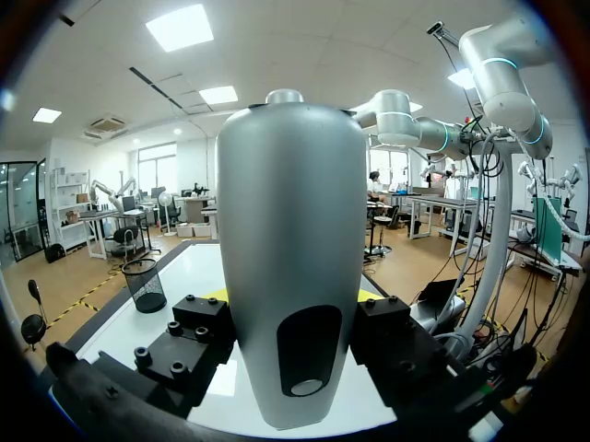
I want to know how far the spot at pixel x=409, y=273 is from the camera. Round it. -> 6ft
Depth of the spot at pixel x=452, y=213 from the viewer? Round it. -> 9ft
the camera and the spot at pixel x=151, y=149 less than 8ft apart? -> no
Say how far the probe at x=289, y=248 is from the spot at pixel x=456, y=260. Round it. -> 10ft
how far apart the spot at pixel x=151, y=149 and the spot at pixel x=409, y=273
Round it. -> 23ft
